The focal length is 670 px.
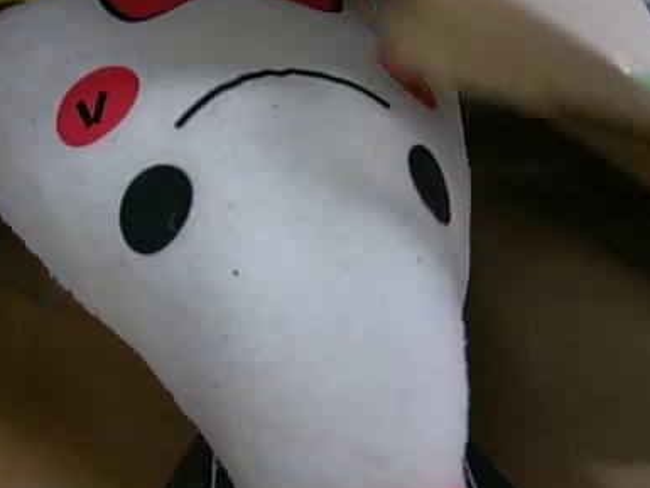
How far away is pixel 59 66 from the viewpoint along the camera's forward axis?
8.5 cm

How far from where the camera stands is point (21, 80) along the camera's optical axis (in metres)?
0.086

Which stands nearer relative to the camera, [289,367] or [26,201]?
[289,367]

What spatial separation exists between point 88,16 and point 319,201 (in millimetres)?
47

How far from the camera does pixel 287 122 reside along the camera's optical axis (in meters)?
0.072

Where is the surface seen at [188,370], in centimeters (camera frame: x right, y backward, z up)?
(-1.3, -6.4, -1.2)

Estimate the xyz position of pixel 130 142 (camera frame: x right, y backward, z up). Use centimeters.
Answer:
(-2.2, -7.4, 1.1)

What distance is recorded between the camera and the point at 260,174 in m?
0.068

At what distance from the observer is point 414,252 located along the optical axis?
0.221ft

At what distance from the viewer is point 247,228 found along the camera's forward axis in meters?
0.065

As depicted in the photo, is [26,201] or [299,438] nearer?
[299,438]

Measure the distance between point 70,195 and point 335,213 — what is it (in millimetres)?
33

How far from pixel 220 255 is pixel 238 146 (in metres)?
0.013

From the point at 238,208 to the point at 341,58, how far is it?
26mm

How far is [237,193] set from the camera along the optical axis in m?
0.067

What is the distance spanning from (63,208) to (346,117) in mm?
35

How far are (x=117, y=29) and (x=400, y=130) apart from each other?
0.039m

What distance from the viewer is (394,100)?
0.265ft

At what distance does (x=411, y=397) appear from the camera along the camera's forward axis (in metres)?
0.061

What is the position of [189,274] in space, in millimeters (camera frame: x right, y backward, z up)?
(-13, -65, -3)
